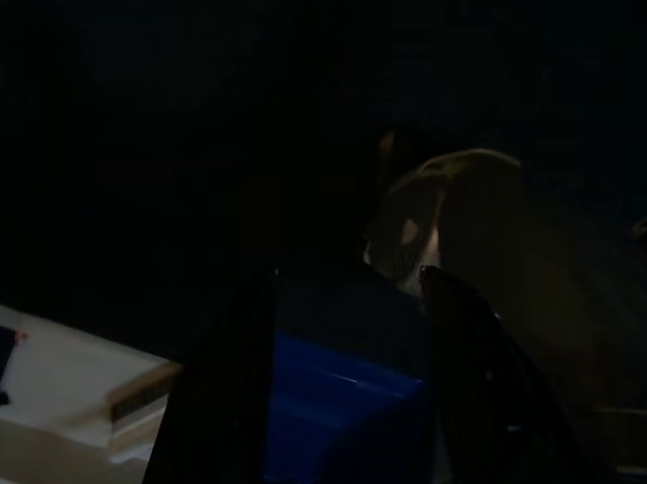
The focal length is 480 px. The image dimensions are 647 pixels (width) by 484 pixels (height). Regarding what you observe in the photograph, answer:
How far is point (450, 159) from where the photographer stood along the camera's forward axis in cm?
27.1

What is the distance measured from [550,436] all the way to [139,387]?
446 millimetres

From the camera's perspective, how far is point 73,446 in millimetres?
439

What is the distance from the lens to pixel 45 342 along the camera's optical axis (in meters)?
0.431

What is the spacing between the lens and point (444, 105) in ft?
1.845

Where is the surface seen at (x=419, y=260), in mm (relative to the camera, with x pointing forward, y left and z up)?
(230, -47, -9)

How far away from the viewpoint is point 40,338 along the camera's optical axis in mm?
430

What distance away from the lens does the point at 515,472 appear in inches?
2.68

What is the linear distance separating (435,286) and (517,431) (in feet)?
0.135

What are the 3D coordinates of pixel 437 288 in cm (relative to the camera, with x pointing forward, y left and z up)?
(10.3, -2.5, -1.0)

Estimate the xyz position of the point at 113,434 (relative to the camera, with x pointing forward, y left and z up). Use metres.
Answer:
(0.445, 0.197, -0.181)

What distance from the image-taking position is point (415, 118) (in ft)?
1.827

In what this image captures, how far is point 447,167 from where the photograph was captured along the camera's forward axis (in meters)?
0.261

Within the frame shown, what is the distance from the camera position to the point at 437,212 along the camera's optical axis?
0.230 meters
